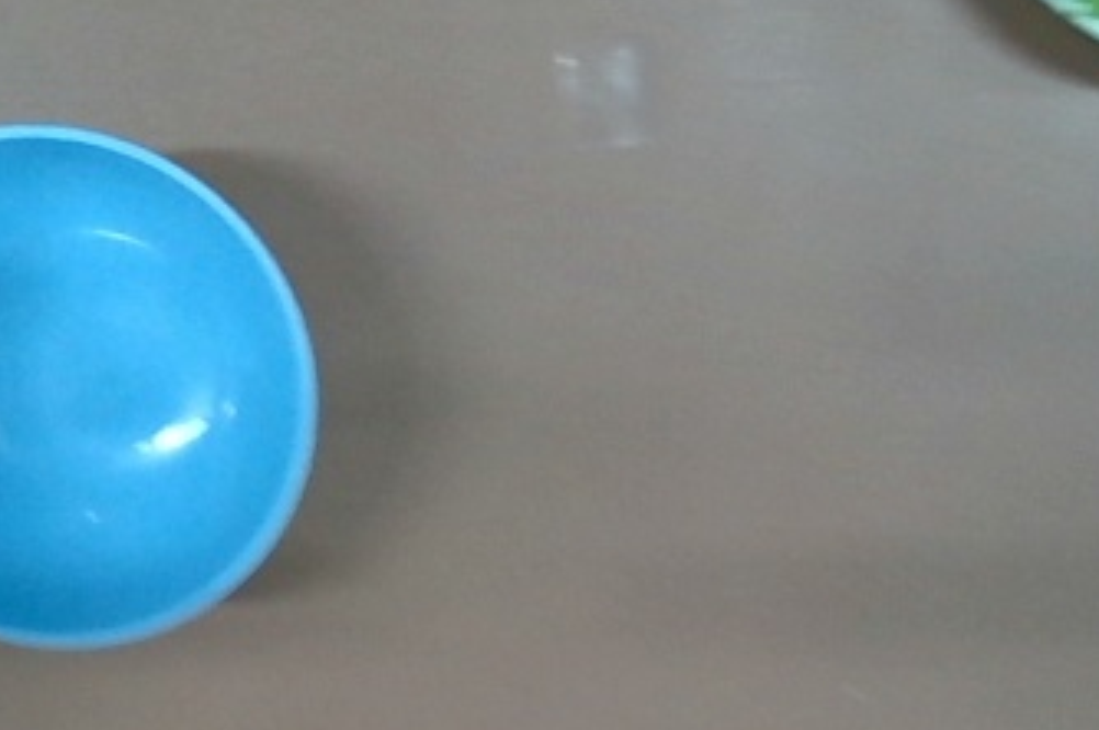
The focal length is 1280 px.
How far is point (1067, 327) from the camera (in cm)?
37.5
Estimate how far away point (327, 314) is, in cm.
37.4
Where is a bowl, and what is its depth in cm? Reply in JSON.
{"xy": [54, 396], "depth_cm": 37.1}
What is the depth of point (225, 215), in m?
0.313
